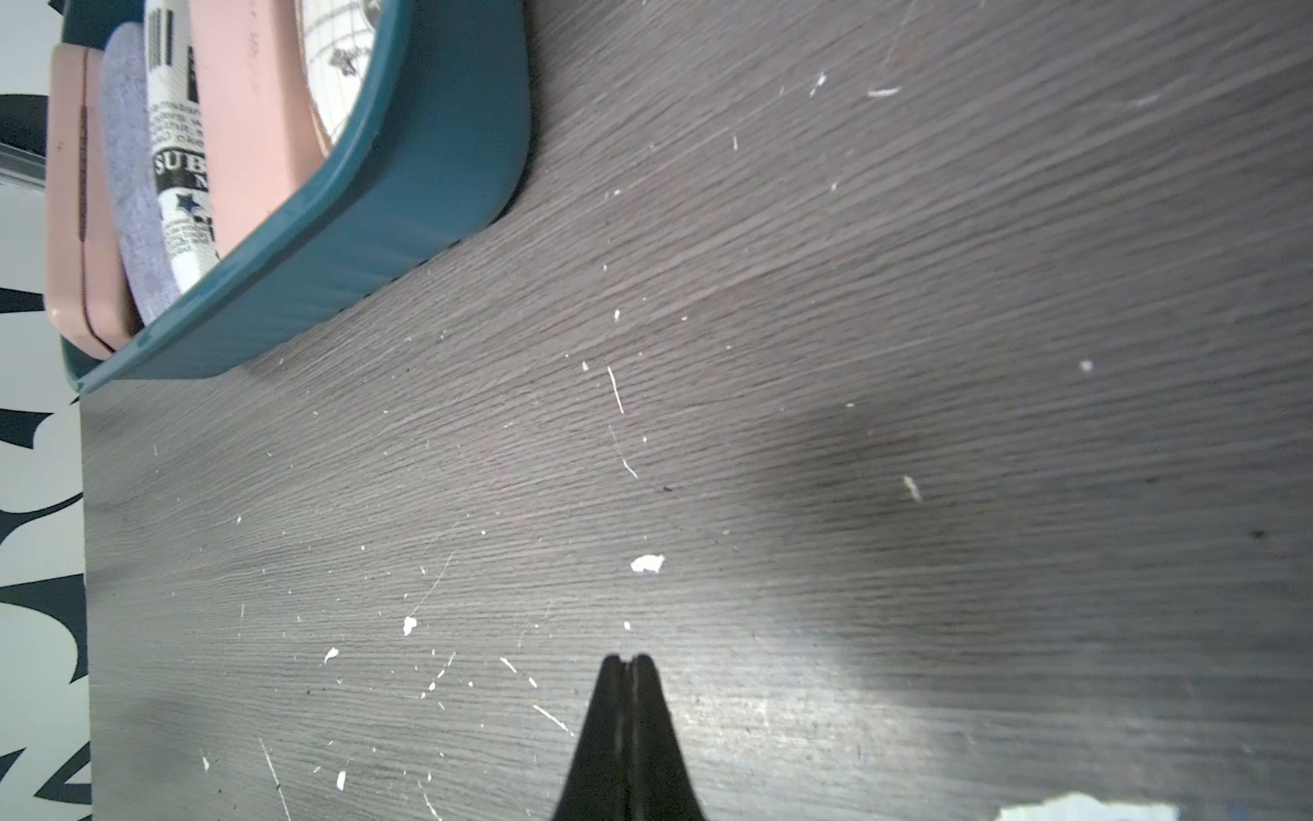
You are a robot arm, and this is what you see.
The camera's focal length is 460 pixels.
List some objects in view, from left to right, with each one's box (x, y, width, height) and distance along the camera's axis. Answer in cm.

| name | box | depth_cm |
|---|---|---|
| blue plastic bin | [63, 0, 468, 393] | 14.0 |
| gray fabric case | [100, 23, 80, 302] | 23.1 |
| white printed tube | [144, 0, 74, 293] | 18.7 |
| pink case | [190, 0, 134, 257] | 15.7 |

